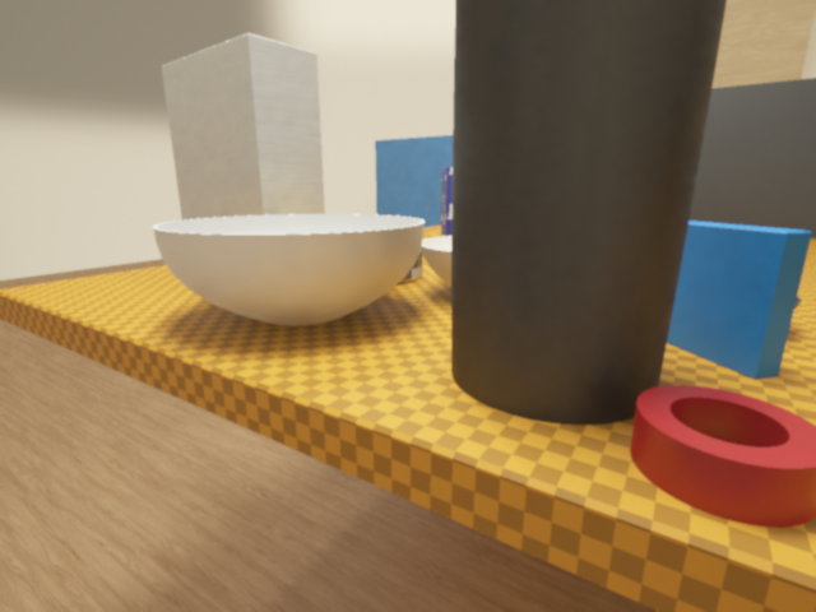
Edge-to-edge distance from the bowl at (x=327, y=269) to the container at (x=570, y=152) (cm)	4.9
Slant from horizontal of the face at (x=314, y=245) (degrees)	87
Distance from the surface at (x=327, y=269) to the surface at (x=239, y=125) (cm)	27.9
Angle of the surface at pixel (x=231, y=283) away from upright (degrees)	29
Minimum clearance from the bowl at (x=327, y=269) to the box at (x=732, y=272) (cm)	13.8
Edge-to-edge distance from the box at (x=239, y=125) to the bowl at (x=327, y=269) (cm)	5.2
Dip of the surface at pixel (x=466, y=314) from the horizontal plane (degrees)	89
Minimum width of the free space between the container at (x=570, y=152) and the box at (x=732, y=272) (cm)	4.5
